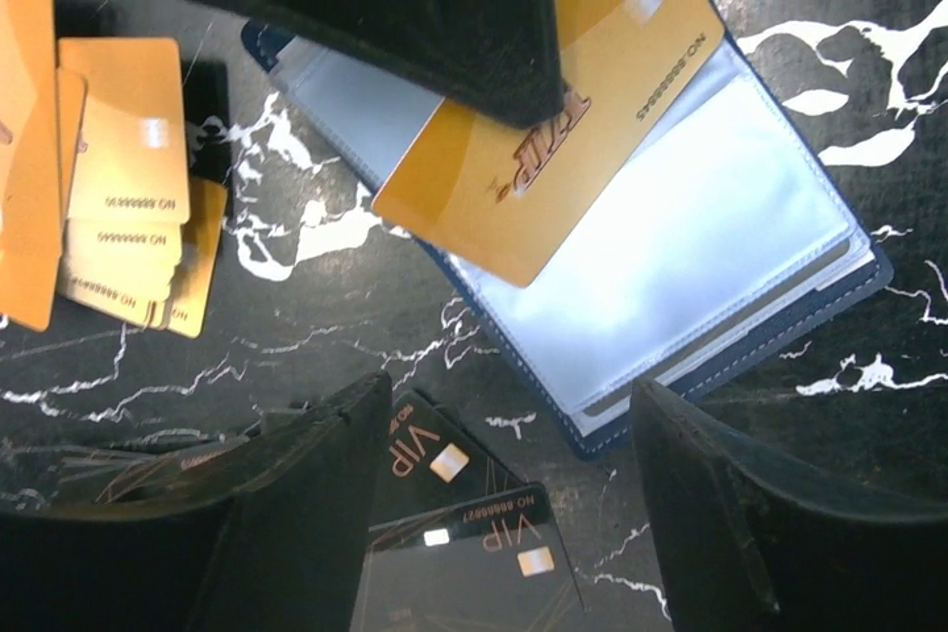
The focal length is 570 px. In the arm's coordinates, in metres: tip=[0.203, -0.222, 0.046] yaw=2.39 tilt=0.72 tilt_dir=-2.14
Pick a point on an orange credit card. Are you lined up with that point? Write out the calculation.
Orange credit card: pixel (12, 62)
Going straight down, the gripper lands at: (519, 368)
Error right in the picture ≈ -0.156 m
Error up in the picture ≈ 0.091 m
Picture right, in the arm's axes = (cos(yaw), sin(yaw)) = (cos(2.39), sin(2.39)) = (-0.731, 0.683)
Picture up, in the arm's axes = (-sin(yaw), cos(yaw)) = (-0.683, -0.731)
Move = error right × picture right + error up × picture up = -0.156 × (-0.731, 0.683) + 0.091 × (-0.683, -0.731) = (0.052, -0.173) m
Target = tip + move = (0.203, -0.222) + (0.052, -0.173) = (0.255, -0.395) m
Length of the move = √(0.052² + (-0.173)²) = 0.181 m
Lined up (within 0.02 m)? 0.181 ≥ 0.02, so no
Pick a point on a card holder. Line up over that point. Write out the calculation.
Card holder: pixel (718, 256)
Going straight down, the gripper lands at: (519, 368)
Error right in the picture ≈ 0.056 m
Error up in the picture ≈ 0.034 m
Picture right, in the arm's axes = (cos(yaw), sin(yaw)) = (cos(2.39), sin(2.39)) = (-0.731, 0.683)
Picture up, in the arm's axes = (-sin(yaw), cos(yaw)) = (-0.683, -0.731)
Move = error right × picture right + error up × picture up = 0.056 × (-0.731, 0.683) + 0.034 × (-0.683, -0.731) = (-0.064, 0.013) m
Target = tip + move = (0.203, -0.222) + (-0.064, 0.013) = (0.139, -0.209) m
Length of the move = √((-0.064)² + 0.013²) = 0.065 m
Lined up to begin with (within 0.02 m)? 0.065 ≥ 0.02, so no
